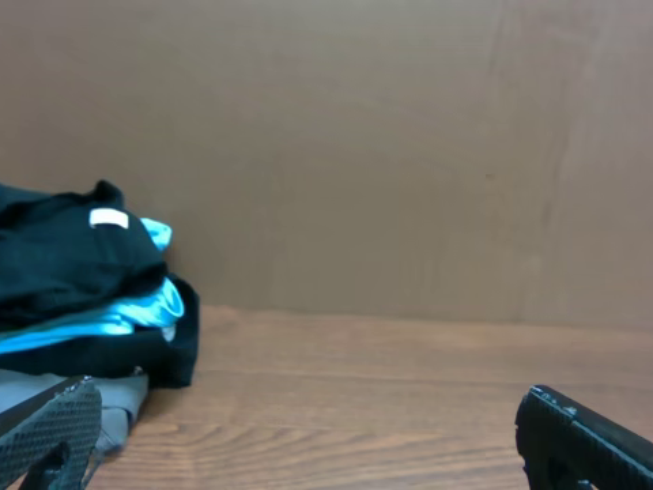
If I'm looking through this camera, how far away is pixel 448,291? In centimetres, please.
66.4 centimetres
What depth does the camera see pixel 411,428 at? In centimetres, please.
43.5 centimetres
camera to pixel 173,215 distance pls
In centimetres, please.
59.4 centimetres
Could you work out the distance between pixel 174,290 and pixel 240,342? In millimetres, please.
149 millimetres
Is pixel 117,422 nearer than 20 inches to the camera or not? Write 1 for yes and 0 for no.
1
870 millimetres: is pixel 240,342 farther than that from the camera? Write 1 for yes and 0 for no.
0
